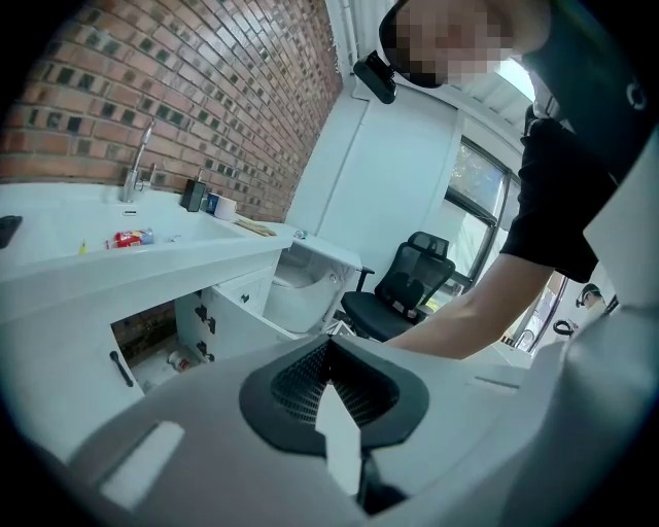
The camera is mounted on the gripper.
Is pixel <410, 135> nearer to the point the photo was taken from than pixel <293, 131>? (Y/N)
N.
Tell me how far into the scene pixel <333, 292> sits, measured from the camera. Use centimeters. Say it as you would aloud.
One hundred sixteen centimetres.
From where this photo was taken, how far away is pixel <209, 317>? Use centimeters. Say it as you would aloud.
Forty centimetres.
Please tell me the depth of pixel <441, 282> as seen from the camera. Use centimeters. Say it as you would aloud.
One hundred four centimetres.
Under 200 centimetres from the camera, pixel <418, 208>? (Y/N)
Y.
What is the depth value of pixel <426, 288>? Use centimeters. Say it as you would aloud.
One hundred eleven centimetres.
